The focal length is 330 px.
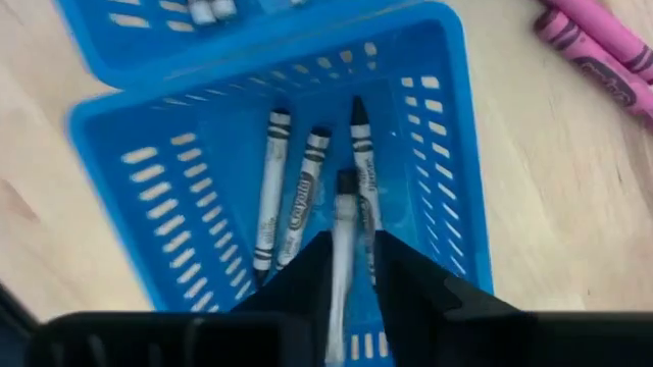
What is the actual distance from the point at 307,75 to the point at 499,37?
0.076 metres

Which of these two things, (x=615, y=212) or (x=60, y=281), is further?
(x=60, y=281)

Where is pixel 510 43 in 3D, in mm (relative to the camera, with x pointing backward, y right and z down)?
(-126, 72, -55)

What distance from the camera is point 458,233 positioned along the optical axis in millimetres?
106

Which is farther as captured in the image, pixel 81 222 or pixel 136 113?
pixel 81 222

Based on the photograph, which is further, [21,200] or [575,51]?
[21,200]

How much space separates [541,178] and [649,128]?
4.1 cm

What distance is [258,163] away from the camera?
0.497 ft

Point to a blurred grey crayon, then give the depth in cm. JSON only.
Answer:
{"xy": [344, 267], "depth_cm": 14.8}

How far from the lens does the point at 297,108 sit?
14.2 centimetres

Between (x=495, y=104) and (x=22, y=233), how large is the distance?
25.0 centimetres

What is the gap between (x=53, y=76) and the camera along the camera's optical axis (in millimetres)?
151

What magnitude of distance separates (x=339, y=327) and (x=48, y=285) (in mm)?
174

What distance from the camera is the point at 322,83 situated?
136mm

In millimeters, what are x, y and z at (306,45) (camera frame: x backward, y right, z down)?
(-82, -4, -35)

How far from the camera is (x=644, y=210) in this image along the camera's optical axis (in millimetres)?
142

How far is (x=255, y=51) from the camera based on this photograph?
0.273ft

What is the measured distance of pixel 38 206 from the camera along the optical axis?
176mm
